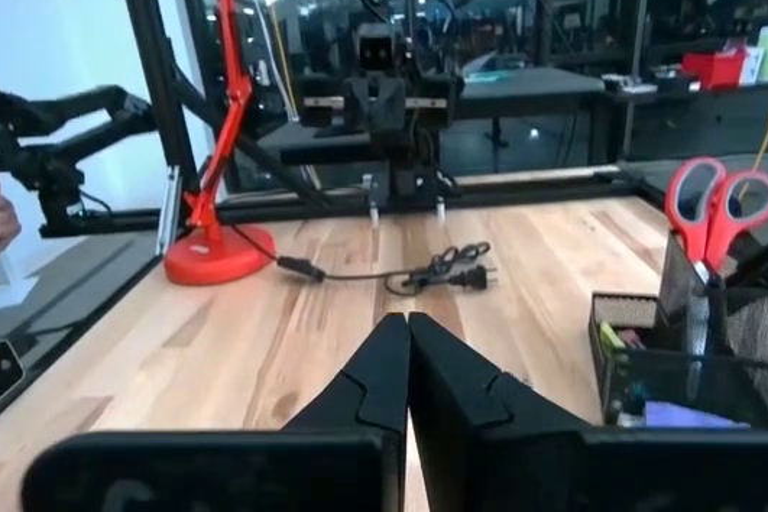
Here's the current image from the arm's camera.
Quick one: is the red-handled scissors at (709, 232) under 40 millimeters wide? no
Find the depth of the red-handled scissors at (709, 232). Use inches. 13.9 inches
